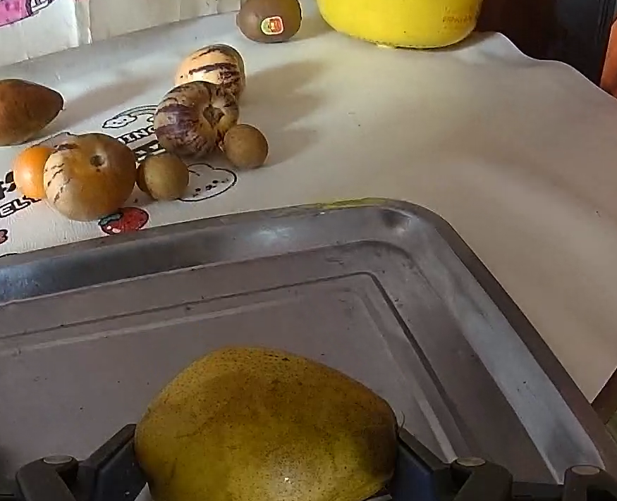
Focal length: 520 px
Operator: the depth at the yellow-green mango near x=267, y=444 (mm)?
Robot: I'd estimate 106 mm.
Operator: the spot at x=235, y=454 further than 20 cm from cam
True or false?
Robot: false
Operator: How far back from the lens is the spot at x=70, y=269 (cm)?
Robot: Somewhere near 23.2 cm.
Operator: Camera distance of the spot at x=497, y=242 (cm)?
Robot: Roughly 26.7 cm.
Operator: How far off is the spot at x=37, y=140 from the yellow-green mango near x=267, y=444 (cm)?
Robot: ~34.6 cm
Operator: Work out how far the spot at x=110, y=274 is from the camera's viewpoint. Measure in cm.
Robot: Estimated at 23.7 cm.
